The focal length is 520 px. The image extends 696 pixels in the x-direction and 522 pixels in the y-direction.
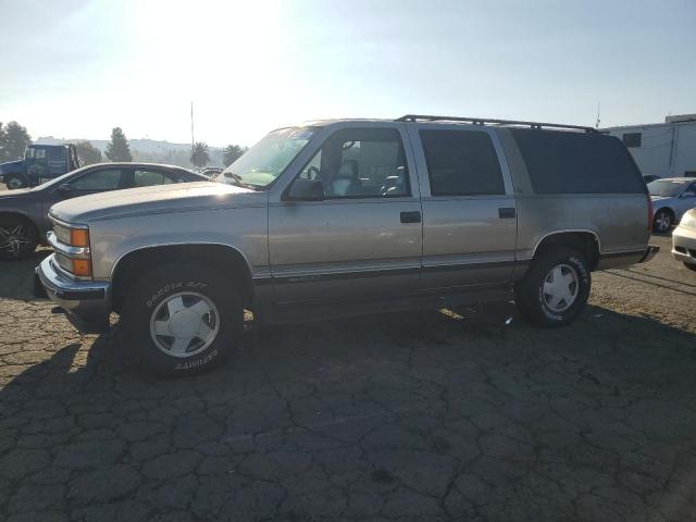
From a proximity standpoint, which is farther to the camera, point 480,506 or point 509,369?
point 509,369

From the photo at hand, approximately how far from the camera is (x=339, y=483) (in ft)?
8.66

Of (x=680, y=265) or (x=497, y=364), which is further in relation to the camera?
(x=680, y=265)

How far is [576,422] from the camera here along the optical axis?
335 cm

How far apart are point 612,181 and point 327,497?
14.8ft

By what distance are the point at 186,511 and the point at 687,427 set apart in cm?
305

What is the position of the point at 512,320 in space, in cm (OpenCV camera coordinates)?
(177, 64, 557)

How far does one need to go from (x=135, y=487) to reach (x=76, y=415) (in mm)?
988

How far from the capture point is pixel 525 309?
17.2 feet

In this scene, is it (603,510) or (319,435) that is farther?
(319,435)

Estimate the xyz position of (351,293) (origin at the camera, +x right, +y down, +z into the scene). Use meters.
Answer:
(0.03, 0.27, 4.33)

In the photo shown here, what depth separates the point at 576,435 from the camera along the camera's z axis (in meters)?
3.18

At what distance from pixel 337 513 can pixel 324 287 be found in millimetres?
2038

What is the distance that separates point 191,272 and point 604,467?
2927 mm

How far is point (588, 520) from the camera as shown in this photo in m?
2.41

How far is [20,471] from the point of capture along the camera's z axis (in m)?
2.68

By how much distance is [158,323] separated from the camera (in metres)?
3.80

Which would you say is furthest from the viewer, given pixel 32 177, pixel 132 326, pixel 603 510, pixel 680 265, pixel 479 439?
pixel 32 177

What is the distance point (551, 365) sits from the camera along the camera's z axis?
14.1 feet

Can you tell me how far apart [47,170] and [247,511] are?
24.6 meters

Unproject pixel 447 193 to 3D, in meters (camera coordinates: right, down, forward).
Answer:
(0.87, -0.60, 4.54)

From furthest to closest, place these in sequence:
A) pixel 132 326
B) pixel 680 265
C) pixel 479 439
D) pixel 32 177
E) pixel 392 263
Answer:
1. pixel 32 177
2. pixel 680 265
3. pixel 392 263
4. pixel 132 326
5. pixel 479 439

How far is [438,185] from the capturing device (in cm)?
451
